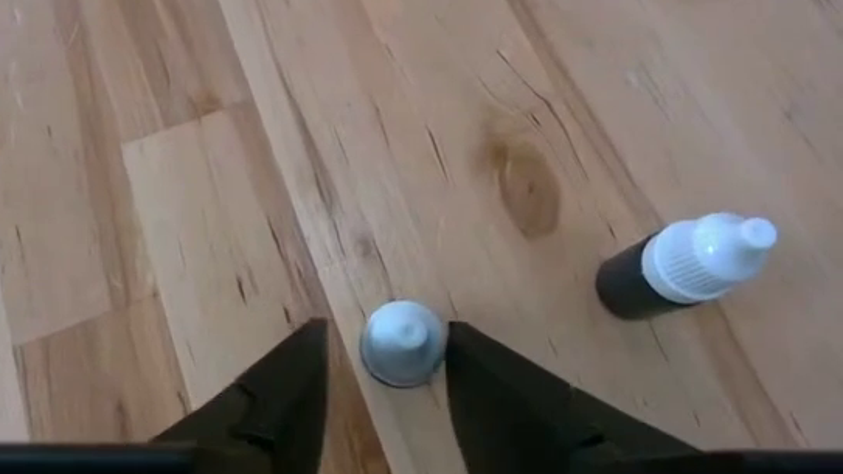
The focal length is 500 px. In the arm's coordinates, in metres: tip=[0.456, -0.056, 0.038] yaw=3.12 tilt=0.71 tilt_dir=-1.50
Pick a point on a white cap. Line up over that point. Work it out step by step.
White cap: pixel (402, 342)
Spot straight below the gripper: (396, 346)
Offset right in the picture: about 0.001 m
Offset up in the picture: about -0.002 m
Picture right, in the arm's axes = (cos(yaw), sin(yaw)) = (cos(3.12), sin(3.12)) = (-1.000, 0.022)
Picture up, in the arm's axes = (-sin(yaw), cos(yaw)) = (-0.022, -1.000)
Move = offset right * picture right + offset up * picture up = 0.001 * (-1.000, 0.022) + (-0.002) * (-0.022, -1.000) = (-0.001, 0.002) m
Goal = tip + move = (0.456, -0.056) + (-0.001, 0.002) = (0.455, -0.054) m
Distance to move = sqrt((-0.001)^2 + 0.002^2) = 0.002 m
Lined up before the move (within 0.02 m)? 0.002 < 0.02, so yes
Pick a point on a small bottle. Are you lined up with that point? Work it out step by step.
Small bottle: pixel (685, 264)
Spot straight below the gripper: (396, 346)
Offset right in the picture: about 0.060 m
Offset up in the picture: about 0.014 m
Picture right, in the arm's axes = (cos(yaw), sin(yaw)) = (cos(3.12), sin(3.12)) = (-1.000, 0.022)
Picture up, in the arm's axes = (-sin(yaw), cos(yaw)) = (-0.022, -1.000)
Move = offset right * picture right + offset up * picture up = 0.060 * (-1.000, 0.022) + 0.014 * (-0.022, -1.000) = (-0.060, -0.013) m
Goal = tip + move = (0.456, -0.056) + (-0.060, -0.013) = (0.396, -0.069) m
Distance to move = sqrt((-0.060)^2 + (-0.013)^2) = 0.061 m
Lined up (within 0.02 m)? 0.061 >= 0.02, so no
